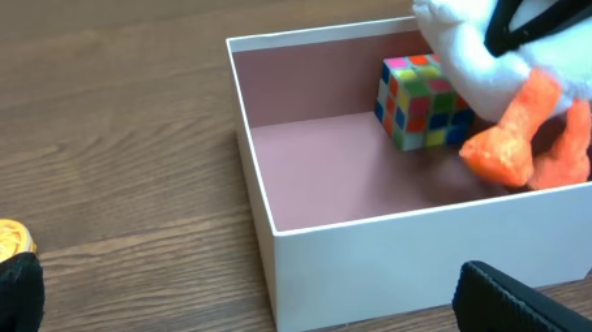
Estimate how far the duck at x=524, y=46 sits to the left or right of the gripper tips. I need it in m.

Right: 0.133 metres.

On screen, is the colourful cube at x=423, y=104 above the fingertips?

Yes.

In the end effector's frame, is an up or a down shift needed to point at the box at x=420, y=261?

Down.

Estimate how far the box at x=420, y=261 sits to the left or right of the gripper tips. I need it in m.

Right: 0.083 metres.

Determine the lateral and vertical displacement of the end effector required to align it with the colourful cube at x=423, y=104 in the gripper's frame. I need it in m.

Right: 0.131 metres; down: 0.055 metres.

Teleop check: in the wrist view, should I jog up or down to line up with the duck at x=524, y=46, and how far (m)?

Up: 0.017 metres.

